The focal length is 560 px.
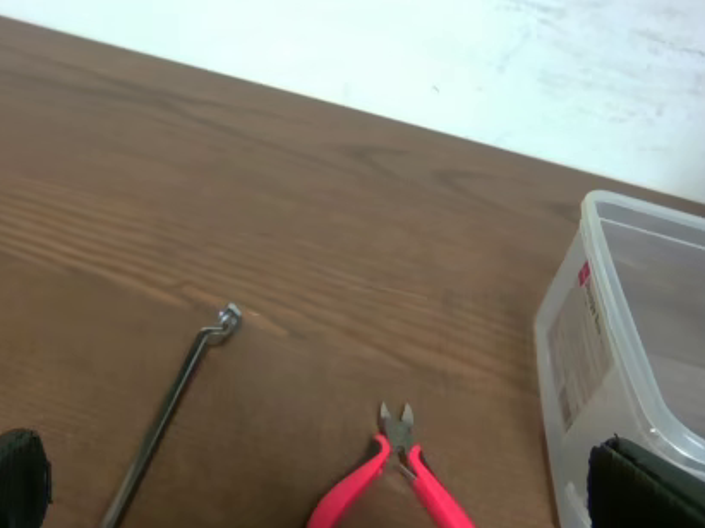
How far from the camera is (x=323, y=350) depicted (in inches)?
12.81

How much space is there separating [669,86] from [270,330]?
1.506ft

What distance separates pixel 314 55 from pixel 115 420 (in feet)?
1.419

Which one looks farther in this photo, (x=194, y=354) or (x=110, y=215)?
(x=110, y=215)

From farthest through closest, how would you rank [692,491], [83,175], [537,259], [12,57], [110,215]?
1. [12,57]
2. [537,259]
3. [83,175]
4. [110,215]
5. [692,491]

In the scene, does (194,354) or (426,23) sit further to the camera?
(426,23)

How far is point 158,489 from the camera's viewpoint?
23.9 centimetres

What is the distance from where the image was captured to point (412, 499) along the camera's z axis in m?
0.266

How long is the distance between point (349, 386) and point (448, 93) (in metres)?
0.374

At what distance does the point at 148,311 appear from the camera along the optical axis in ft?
1.042

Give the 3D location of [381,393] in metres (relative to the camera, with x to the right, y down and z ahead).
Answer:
(0.016, 0.072, 0.312)

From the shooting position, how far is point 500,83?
1.847ft

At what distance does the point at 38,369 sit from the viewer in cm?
27.0

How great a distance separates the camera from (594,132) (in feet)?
1.904

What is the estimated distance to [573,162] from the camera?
1.978ft

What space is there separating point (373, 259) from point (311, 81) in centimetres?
27.1

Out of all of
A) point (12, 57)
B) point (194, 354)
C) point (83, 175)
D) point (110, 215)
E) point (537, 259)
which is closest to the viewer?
point (194, 354)

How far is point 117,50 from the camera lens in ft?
1.943

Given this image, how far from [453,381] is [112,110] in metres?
0.378

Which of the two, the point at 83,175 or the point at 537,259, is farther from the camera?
the point at 537,259

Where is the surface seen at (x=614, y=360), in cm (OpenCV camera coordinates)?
(10.8, 4.0, 23.5)

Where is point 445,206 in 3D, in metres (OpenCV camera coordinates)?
(0.079, -0.050, 0.487)

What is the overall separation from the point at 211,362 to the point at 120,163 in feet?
0.693
